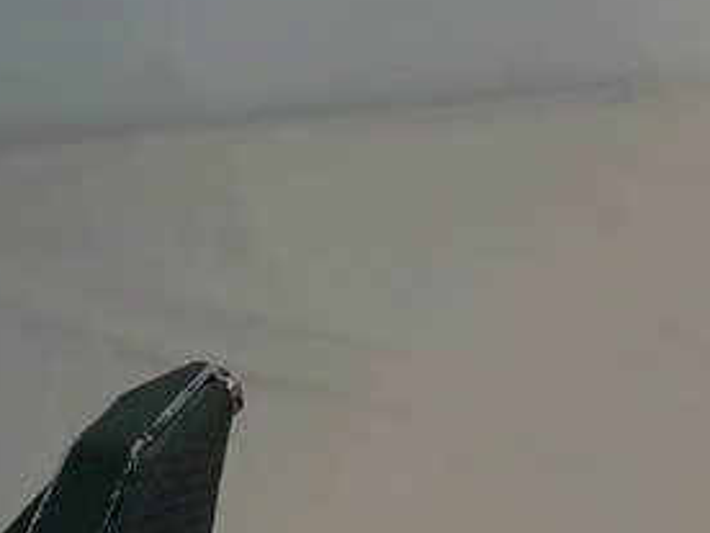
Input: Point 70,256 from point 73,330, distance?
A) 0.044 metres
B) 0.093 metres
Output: B
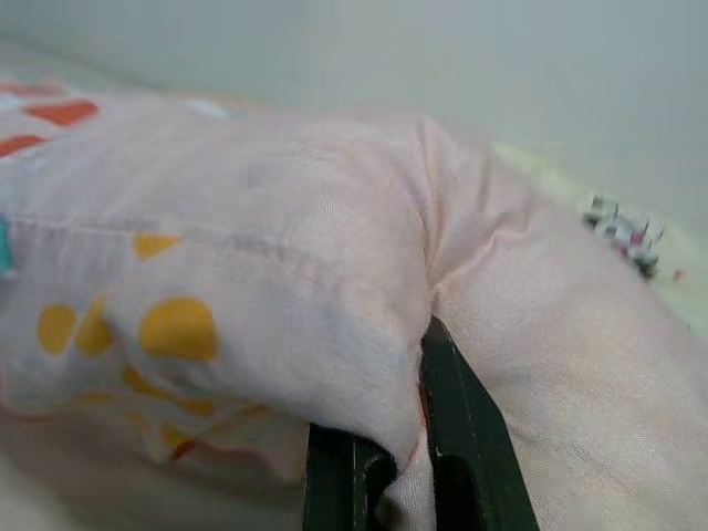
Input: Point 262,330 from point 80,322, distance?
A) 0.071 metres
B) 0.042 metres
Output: B
